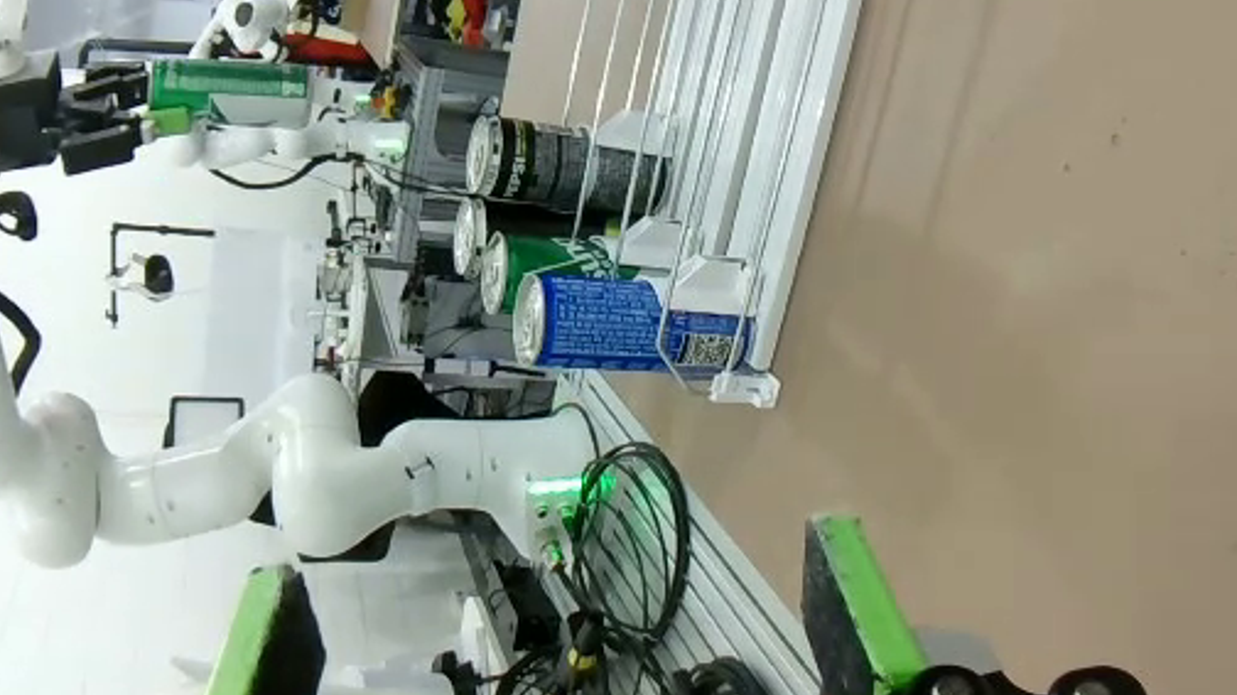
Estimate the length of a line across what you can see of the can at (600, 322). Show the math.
Real size ≈ 13.8 cm
Edges: (513, 318), (751, 330)
Size in pixels = √((751 − 513)² + (330 − 318)²) = 238 px
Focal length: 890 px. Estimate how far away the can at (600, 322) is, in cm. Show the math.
Distance from the camera = focal length × real size ÷ size in pixels = 890 × 13.8 ÷ 238 = 51.6 cm
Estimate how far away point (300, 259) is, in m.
2.802
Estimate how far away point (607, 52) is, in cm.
79.7
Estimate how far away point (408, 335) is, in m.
3.723
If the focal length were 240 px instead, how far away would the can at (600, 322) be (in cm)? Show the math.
Distance from the camera = focal length × real size ÷ size in pixels = 240 × 13.8 ÷ 238 = 13.9 cm
